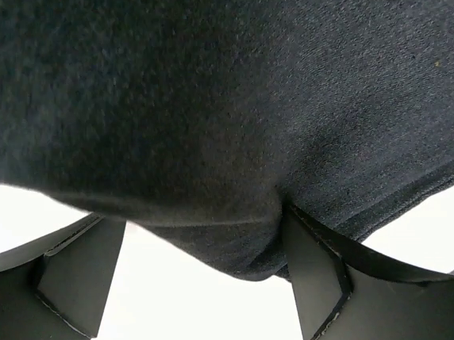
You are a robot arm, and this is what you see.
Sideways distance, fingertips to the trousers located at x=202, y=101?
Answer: For the trousers located at x=202, y=101: 0.2cm to the right.
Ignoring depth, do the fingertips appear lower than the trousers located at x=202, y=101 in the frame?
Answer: Yes.
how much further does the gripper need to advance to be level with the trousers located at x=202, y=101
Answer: About 0.7cm along the axis.
